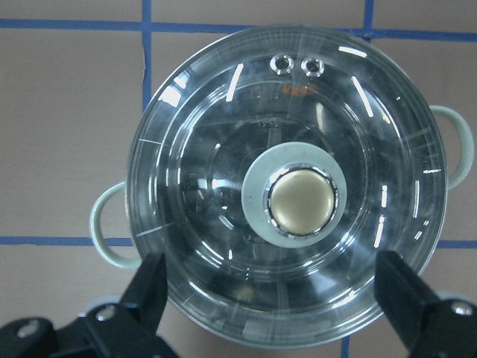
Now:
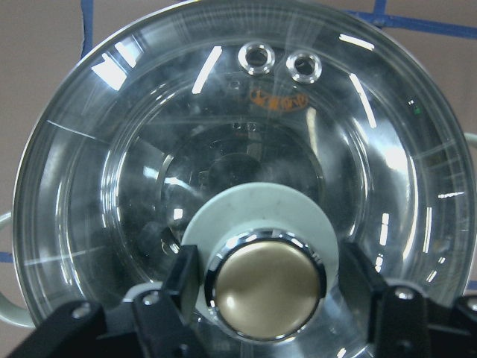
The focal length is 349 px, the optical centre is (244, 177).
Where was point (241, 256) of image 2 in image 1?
[284, 180]
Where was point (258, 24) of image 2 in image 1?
[280, 43]
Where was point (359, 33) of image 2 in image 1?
[348, 42]
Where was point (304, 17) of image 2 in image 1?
[311, 35]
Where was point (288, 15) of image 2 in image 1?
[300, 35]
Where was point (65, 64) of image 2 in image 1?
[132, 87]
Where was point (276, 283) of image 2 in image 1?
[308, 194]
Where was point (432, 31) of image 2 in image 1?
[411, 38]
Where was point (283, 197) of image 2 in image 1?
[308, 148]
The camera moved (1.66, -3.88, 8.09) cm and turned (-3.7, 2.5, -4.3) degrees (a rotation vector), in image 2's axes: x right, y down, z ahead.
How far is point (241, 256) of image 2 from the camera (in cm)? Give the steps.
In image 1: (284, 180)
Lens distortion: small
Without the rotation = (284, 180) rotated by (3.7, -2.5, 4.3) degrees = (269, 160)
Shift in y = 160 − 256 = -96 px
Pixels from centre = 160 − 177 = -17 px
Depth = (focal length × move down − pixels from centre × move ahead) / shift = (349 × (-3.88) − (-17) × 8.09) / (-96) = (-1354.12 − (-137.53)) / (-96) = -1216.59 / (-96) = 12.7 cm
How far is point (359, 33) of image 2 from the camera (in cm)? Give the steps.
In image 1: (348, 42)
Lens distortion: small
Without the rotation = (348, 42) rotated by (3.7, -2.5, 4.3) degrees = (345, 25)
Shift in x = 345 − 359 = -14 px
Pixels from centre = 345 − 244 = 101 px
Depth = (focal length × move right − pixels from centre × move ahead) / shift = (349 × 1.66 − 101 × 8.09) / (-14) = (579.34 − 817.09) / (-14) = -237.75 / (-14) = 17.0 cm
